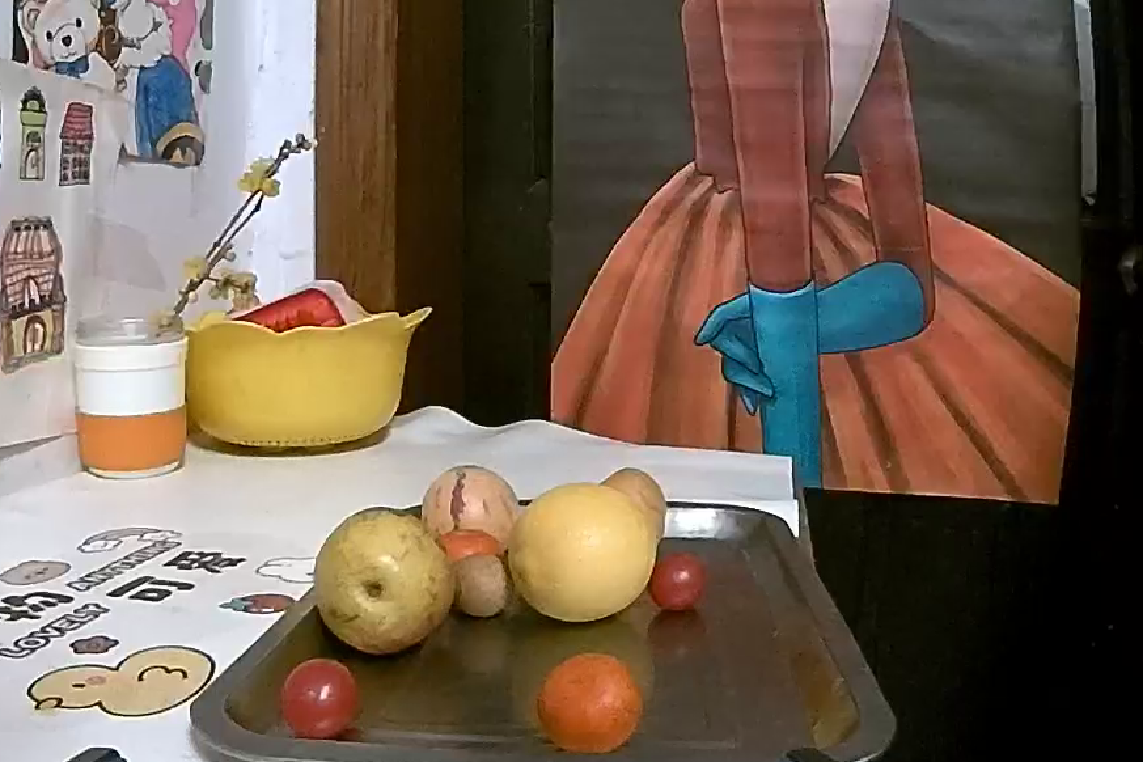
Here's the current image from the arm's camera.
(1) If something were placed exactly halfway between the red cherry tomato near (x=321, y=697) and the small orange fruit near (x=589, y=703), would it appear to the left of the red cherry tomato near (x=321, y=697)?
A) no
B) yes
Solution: A)
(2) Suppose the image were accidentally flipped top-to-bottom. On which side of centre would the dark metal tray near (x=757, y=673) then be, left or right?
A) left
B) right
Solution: B)
